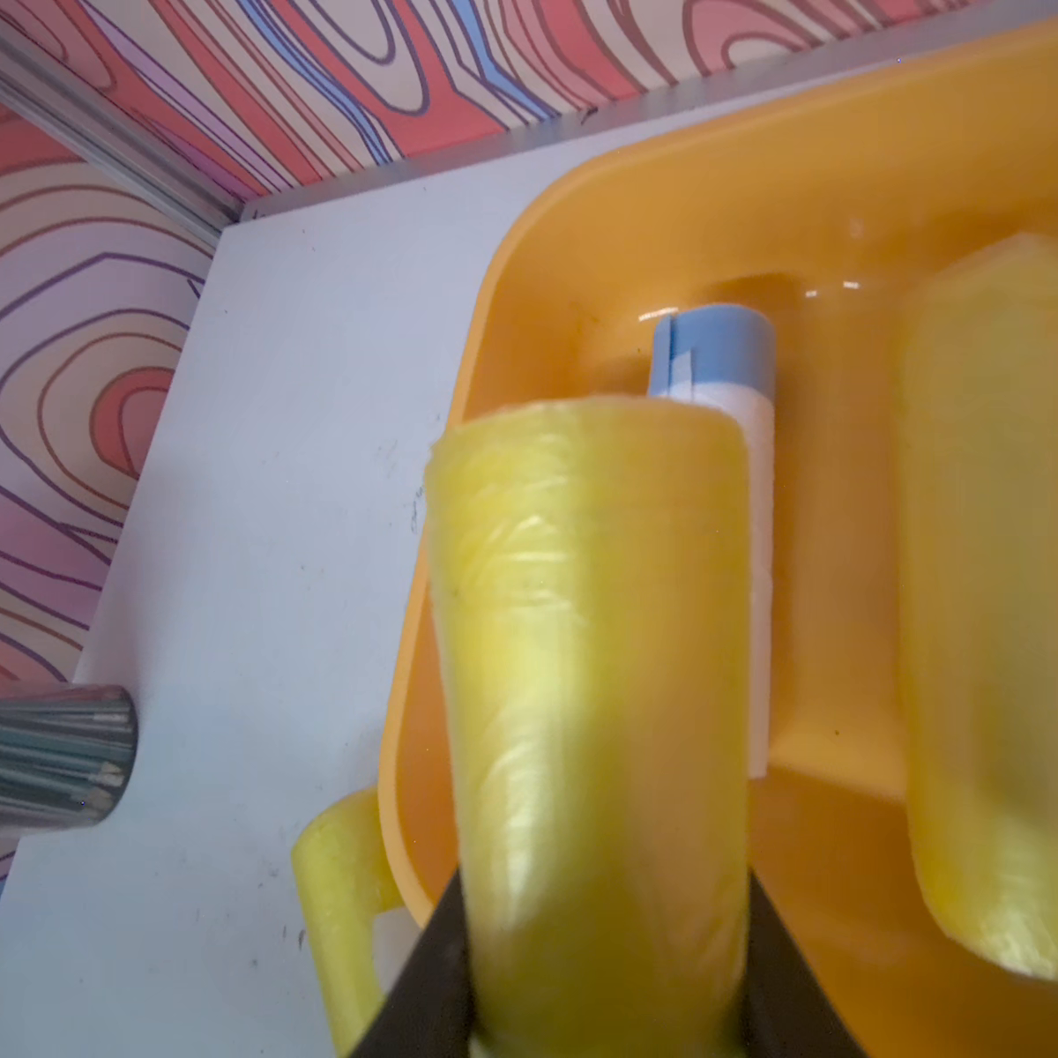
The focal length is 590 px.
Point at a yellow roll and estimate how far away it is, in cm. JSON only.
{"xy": [585, 497], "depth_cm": 7.0}
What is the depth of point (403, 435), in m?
0.340
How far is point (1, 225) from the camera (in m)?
0.430
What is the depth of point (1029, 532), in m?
0.145
